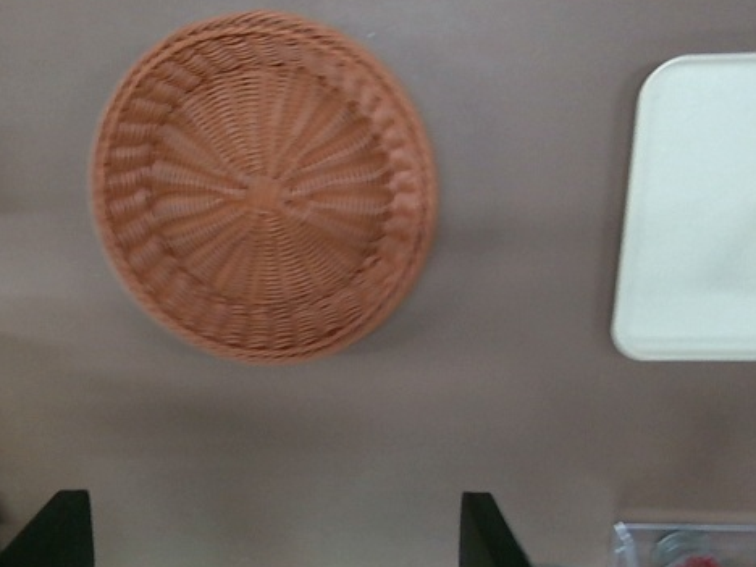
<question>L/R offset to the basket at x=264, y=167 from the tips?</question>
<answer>4.1cm left</answer>
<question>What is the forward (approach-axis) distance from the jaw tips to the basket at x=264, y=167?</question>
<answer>41.4cm</answer>
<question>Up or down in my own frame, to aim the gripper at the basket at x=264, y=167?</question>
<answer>up</answer>
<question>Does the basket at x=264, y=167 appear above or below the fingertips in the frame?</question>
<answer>above</answer>
